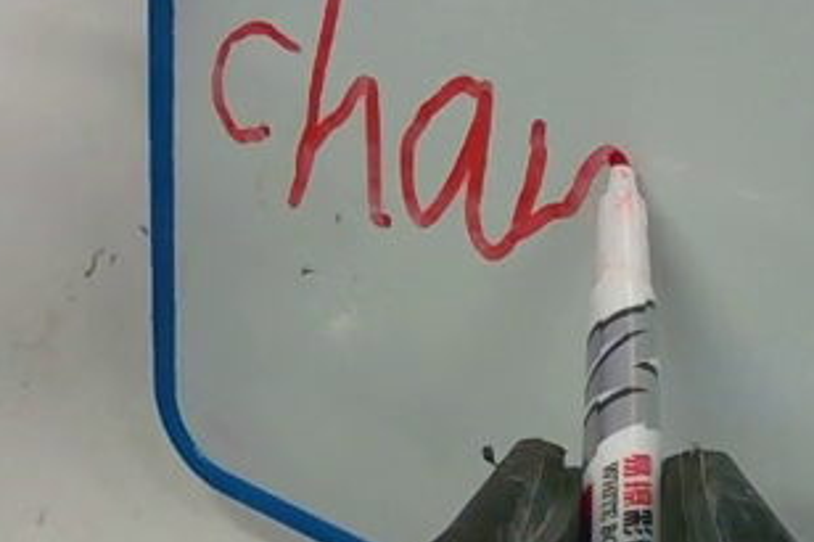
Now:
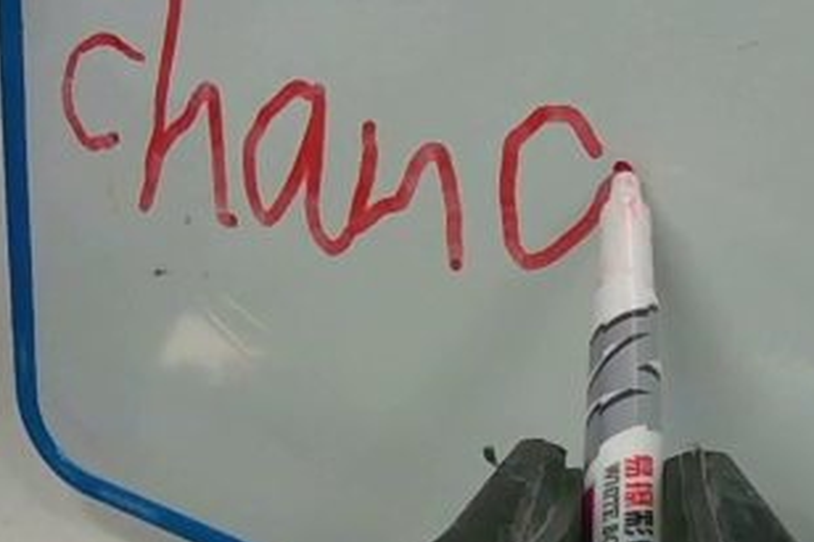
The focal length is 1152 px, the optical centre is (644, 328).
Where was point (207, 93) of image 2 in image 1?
[365, 87]
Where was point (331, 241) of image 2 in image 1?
[491, 246]
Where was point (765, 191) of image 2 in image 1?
out of view
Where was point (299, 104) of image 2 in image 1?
[464, 100]
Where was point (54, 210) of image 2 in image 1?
[199, 203]
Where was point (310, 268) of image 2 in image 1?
[467, 273]
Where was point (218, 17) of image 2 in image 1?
[380, 7]
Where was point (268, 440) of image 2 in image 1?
[412, 448]
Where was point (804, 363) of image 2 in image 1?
out of view
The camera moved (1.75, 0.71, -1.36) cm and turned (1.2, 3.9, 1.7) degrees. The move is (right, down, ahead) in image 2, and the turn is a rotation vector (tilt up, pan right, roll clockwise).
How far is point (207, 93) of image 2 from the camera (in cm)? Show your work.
Match in image 1: (365, 87)
Lens distortion: small
Corrected for the turn = (365, 87) rotated by (-1.2, -3.9, -1.7) degrees = (275, 117)
Disparity in x = 275 - 207 = 68 px
Pixels from centre = 275 - 644 = -369 px
Depth = (focal length * move right - pixels from centre * move ahead) / disparity = (1152 * 1.75 - (-369) * (-1.36)) / 68 = (2016 - 501.84) / 68 = 1514.16 / 68 = 22.3 cm
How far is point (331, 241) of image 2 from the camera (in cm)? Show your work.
Match in image 1: (491, 246)
Lens distortion: small
Corrected for the turn = (491, 246) rotated by (-1.2, -3.9, -1.7) degrees = (409, 275)
Disparity in x = 409 - 331 = 78 px
Pixels from centre = 409 - 644 = -235 px
Depth = (focal length * move right - pixels from centre * move ahead) / disparity = (1152 * 1.75 - (-235) * (-1.36)) / 78 = (2016 - 319.6) / 78 = 1696.4 / 78 = 21.7 cm
